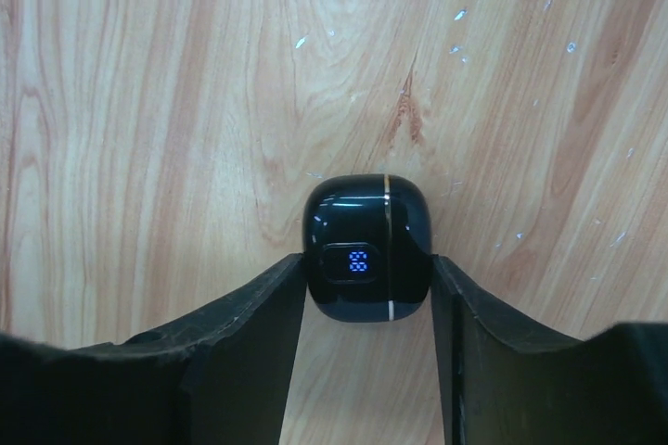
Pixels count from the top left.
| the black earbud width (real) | 4.4cm |
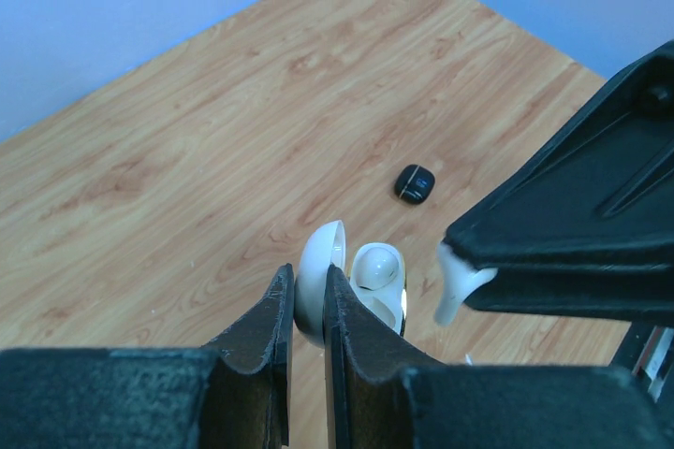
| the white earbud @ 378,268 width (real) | 1.5cm |
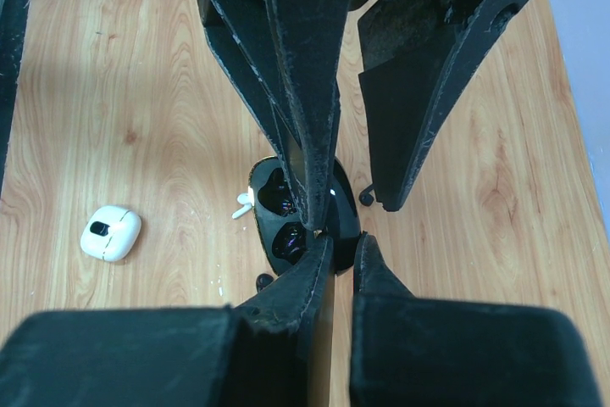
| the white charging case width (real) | 4.5cm |
